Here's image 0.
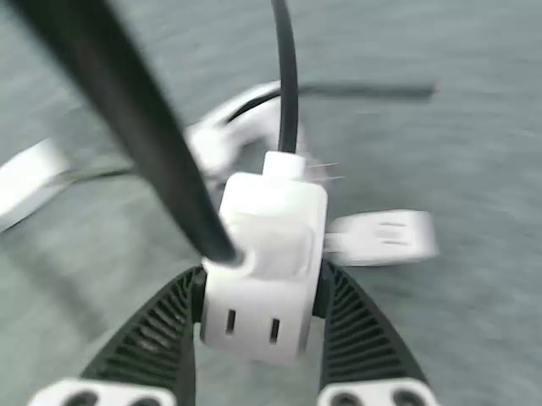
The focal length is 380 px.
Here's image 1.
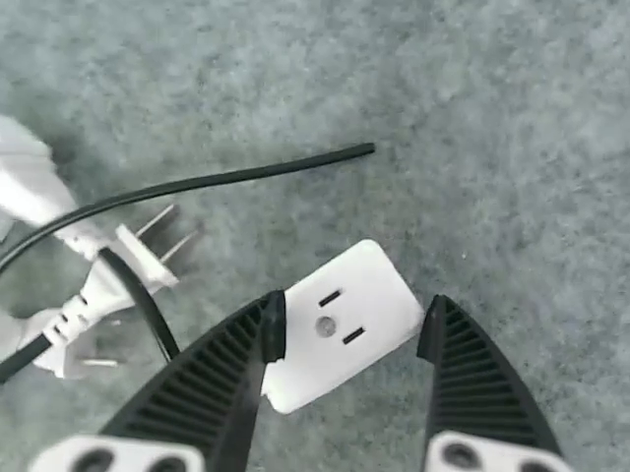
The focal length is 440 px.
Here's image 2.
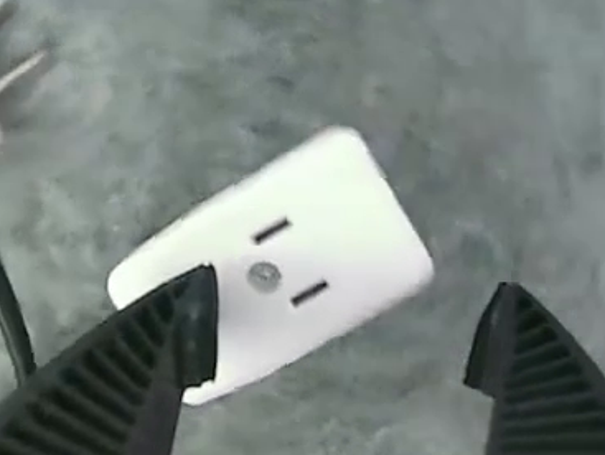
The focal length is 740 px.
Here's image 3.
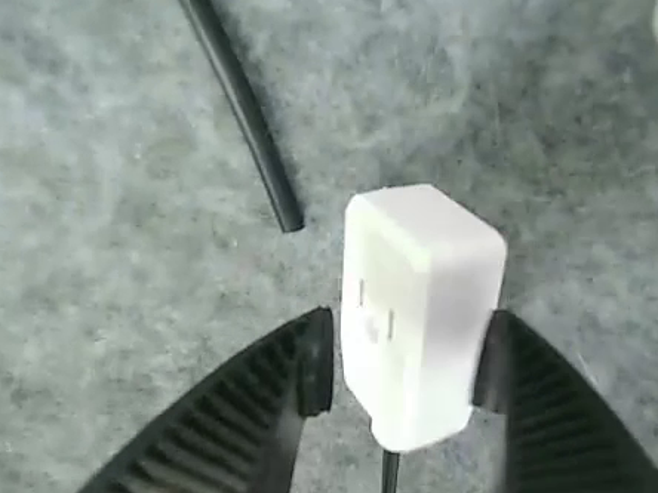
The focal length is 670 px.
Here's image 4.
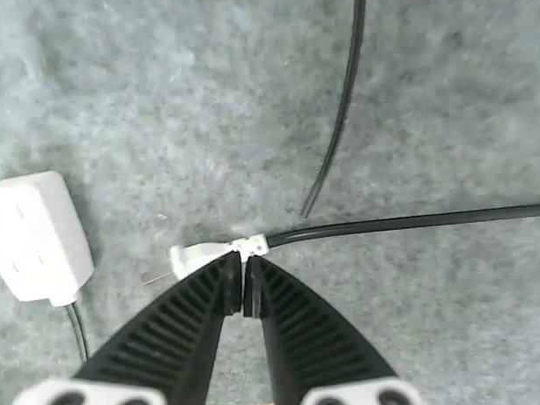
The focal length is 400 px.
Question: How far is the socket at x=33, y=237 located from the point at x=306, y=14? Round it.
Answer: 13 centimeters.

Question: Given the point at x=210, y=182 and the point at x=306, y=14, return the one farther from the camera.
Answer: The point at x=210, y=182.

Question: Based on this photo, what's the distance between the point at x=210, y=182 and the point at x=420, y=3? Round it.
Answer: 10 centimeters.

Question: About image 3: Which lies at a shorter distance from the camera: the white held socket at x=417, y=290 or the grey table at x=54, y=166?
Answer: The white held socket.

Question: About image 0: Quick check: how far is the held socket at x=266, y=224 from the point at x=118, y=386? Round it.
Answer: 5 centimeters.

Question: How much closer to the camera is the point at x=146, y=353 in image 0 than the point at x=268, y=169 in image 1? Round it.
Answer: 6 centimeters.

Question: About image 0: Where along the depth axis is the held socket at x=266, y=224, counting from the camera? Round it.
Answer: 11 centimeters.

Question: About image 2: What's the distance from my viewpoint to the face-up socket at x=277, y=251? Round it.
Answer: 12 centimeters.

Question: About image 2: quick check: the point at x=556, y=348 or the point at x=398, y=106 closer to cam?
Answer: The point at x=556, y=348.

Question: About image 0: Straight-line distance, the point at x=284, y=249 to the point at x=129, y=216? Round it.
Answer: 18 centimeters.

